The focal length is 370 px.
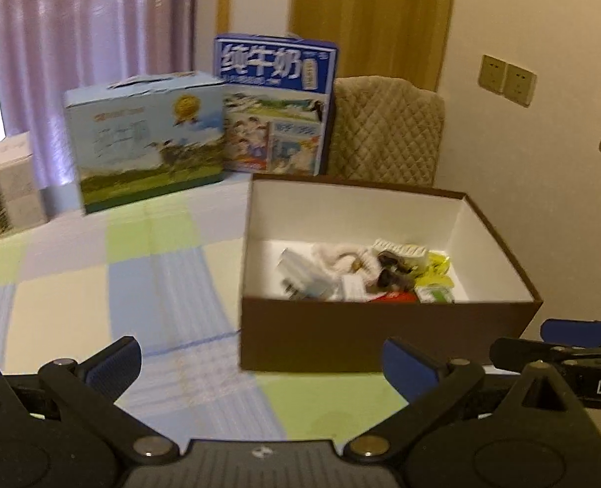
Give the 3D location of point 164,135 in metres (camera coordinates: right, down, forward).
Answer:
(-0.227, -0.186, 0.581)

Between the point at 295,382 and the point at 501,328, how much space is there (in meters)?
0.24

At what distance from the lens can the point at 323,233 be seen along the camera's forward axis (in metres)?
0.58

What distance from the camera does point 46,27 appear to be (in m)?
0.98

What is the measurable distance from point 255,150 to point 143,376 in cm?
50.2

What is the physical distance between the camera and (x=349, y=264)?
490 millimetres

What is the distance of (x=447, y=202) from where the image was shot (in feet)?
1.83

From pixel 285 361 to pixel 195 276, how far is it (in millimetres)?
193

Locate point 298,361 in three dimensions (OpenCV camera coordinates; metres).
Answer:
(-0.001, 0.124, 0.376)

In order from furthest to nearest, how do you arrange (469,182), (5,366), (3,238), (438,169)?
(438,169)
(469,182)
(3,238)
(5,366)

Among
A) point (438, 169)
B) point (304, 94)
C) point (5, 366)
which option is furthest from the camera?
point (438, 169)

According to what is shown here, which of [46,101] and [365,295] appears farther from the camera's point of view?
[46,101]

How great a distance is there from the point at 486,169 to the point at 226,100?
706 millimetres

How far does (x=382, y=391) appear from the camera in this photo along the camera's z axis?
0.39 meters

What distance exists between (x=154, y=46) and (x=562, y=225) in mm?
1484

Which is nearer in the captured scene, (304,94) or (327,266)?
(327,266)

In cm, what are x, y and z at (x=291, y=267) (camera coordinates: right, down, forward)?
(-1.2, 2.9, 46.2)

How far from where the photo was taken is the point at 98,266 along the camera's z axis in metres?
0.48

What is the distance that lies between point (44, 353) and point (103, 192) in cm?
31.5

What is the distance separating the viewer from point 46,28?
0.98m

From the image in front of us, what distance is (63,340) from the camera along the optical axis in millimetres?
369

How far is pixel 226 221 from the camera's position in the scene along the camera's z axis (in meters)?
0.61
